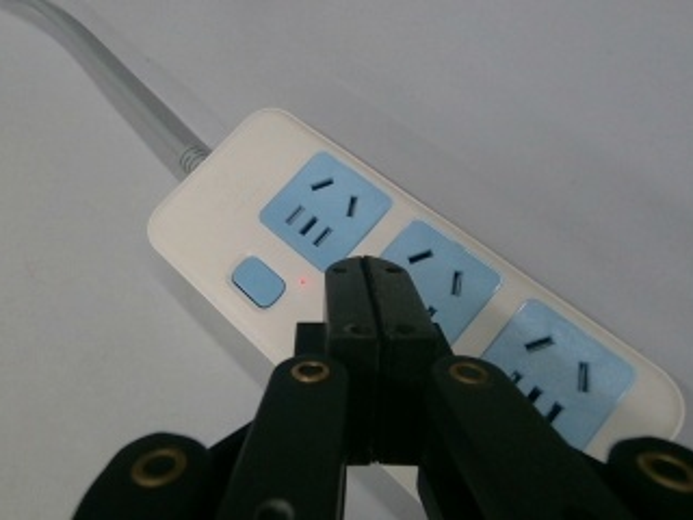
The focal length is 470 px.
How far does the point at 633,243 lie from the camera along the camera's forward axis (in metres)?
0.171

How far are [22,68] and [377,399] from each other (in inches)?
10.62

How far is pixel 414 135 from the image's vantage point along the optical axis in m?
0.196

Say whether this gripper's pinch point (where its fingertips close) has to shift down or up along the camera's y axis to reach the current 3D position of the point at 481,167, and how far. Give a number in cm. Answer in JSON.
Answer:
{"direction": "up", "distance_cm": 4.2}

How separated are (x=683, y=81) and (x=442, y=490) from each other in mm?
194

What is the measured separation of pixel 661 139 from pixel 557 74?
0.151 ft

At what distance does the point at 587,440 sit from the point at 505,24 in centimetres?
17.0

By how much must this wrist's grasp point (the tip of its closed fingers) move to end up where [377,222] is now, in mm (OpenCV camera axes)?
(9, -19, 41)

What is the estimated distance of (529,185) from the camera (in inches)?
7.22

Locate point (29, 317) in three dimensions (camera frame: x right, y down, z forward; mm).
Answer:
(-134, 24, 188)

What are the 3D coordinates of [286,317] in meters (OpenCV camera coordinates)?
(-0.019, 0.018, 0.147)

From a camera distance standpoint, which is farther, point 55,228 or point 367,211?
point 55,228

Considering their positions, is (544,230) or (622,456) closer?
(622,456)

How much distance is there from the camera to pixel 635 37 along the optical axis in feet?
0.648

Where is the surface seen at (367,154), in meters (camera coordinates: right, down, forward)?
(0.008, -0.043, 0.196)

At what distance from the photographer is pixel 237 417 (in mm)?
165

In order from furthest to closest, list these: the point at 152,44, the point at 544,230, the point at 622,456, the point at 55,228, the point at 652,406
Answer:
the point at 152,44 > the point at 55,228 > the point at 544,230 > the point at 652,406 > the point at 622,456

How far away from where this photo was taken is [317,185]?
0.161m

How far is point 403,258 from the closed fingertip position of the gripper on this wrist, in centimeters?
4.0

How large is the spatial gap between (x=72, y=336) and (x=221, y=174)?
0.092m

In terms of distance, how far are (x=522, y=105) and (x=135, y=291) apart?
175 mm

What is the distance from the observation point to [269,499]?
4.9 cm

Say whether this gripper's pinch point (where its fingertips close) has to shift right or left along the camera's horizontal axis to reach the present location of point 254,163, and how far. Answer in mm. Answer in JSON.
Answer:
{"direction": "left", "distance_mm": 34}

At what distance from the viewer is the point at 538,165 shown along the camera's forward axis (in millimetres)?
186

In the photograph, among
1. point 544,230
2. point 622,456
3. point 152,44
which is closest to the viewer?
point 622,456

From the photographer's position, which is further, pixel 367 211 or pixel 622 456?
pixel 367 211

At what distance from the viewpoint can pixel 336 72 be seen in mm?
211
